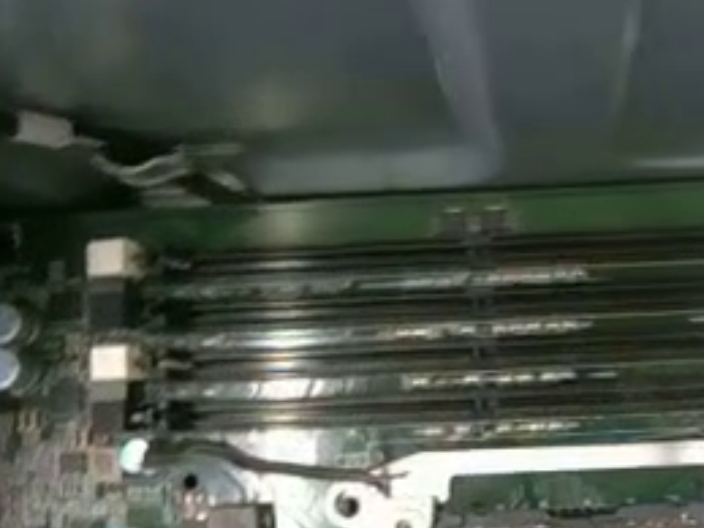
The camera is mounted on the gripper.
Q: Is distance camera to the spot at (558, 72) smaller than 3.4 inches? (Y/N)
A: N
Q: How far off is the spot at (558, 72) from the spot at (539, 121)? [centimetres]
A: approx. 2.5 centimetres
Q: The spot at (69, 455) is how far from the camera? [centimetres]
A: approx. 23.0 centimetres
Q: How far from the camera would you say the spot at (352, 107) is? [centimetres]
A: approx. 18.3 centimetres
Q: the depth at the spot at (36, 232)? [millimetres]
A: approx. 240 millimetres
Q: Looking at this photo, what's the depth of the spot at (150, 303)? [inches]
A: approx. 8.7 inches
